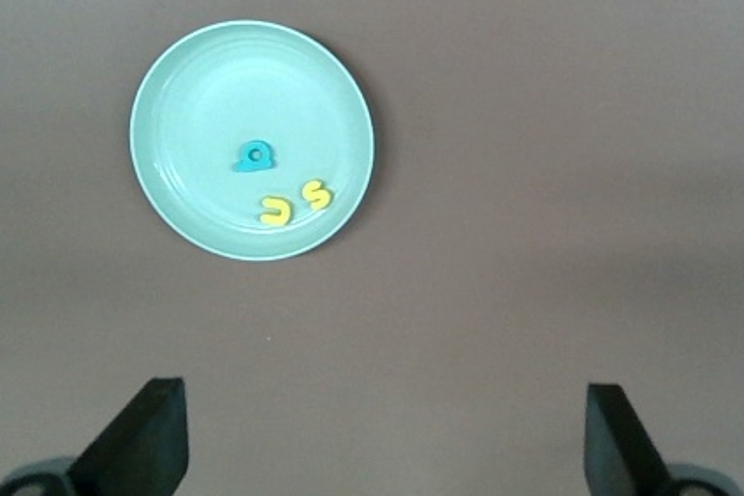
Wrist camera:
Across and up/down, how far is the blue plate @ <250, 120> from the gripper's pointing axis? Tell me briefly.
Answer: Move 141 millimetres left and 37 millimetres up.
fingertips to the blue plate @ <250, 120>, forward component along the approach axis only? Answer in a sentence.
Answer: Ignoring sideways offset, the blue plate @ <250, 120> is ahead of the fingertips along the gripper's axis by 414 millimetres.
